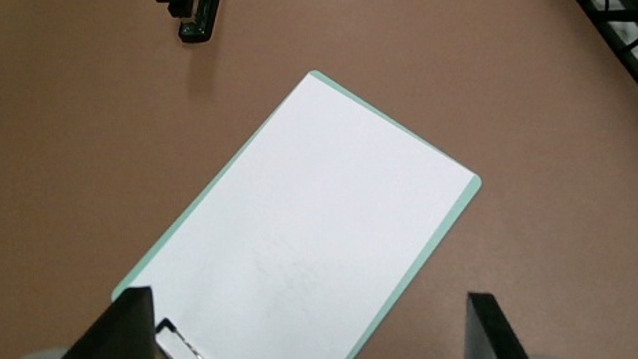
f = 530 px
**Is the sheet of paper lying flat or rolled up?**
Lying flat

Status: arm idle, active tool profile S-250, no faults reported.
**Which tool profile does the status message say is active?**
S-250

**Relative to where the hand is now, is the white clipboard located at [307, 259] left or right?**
left

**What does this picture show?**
A pale green clipboard holding blank white paper lies on a brown surface, with dark gripper fingers at the bottom edge and parts of black objects at the top.

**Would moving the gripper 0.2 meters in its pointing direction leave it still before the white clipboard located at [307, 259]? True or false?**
True

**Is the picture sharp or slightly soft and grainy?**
Slightly soft and grainy

